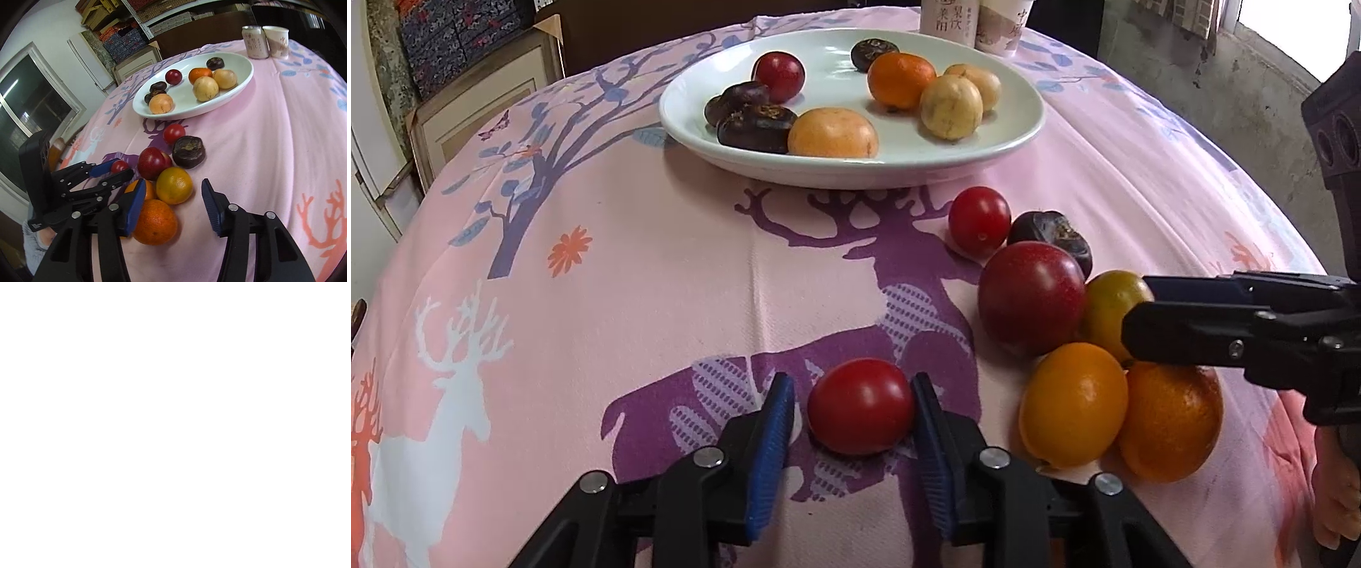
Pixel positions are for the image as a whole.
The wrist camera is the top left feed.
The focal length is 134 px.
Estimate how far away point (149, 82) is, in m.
0.32
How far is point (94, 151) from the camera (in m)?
0.31
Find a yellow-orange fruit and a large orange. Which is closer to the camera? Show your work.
Yellow-orange fruit: at (174, 185), depth ≈ 12.0 cm
Large orange: at (154, 221), depth ≈ 9.7 cm
Depths: 9.7 < 12.0
Closer: large orange
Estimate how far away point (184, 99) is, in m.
0.24
